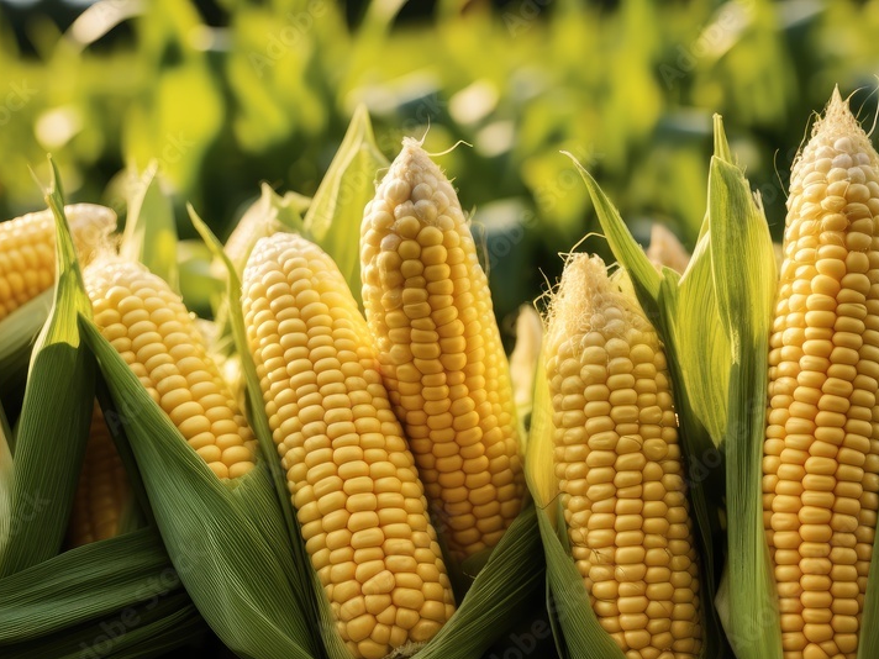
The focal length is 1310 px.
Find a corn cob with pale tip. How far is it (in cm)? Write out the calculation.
Position in the image: (342, 455)
Endpoints: (275, 237), (405, 652)
Size in pixels = sqrt((405 - 275)^2 + (652 - 237)^2) = 435 px
Actual size ≈ 16.8 cm
Depth = focal length * actual size / size in pixels = 1310 * 16.8 / 435 = 50.6 cm
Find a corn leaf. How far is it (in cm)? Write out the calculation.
Position in the image: (52, 415)
Endpoints: (33, 563), (56, 167)
Size in pixels = sqrt((56 - 33)^2 + (563 - 167)^2) = 397 px
Actual size ≈ 15.5 cm
Depth = focal length * actual size / size in pixels = 1310 * 15.5 / 397 = 51.1 cm
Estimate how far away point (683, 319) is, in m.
0.529
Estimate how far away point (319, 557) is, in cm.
50.1
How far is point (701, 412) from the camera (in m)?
0.520
